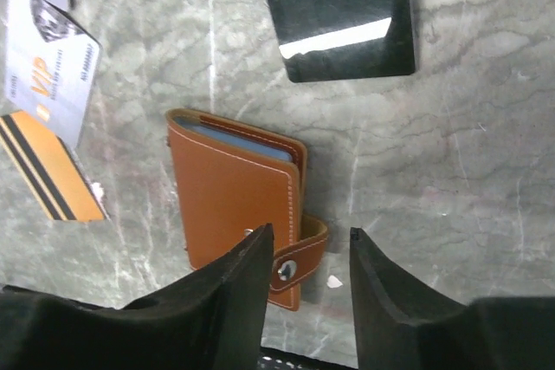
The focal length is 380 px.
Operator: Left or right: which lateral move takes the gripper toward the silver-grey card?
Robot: Left
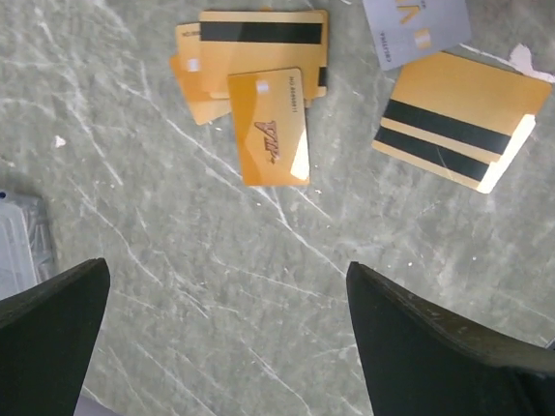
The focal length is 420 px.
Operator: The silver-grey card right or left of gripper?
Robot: Right
